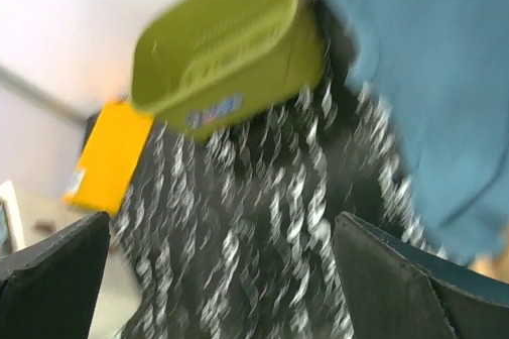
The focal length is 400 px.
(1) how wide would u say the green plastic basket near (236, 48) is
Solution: 37.6 cm
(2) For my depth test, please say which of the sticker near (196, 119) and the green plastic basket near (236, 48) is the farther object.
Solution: The green plastic basket
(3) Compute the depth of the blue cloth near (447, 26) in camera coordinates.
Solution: 31.2 cm
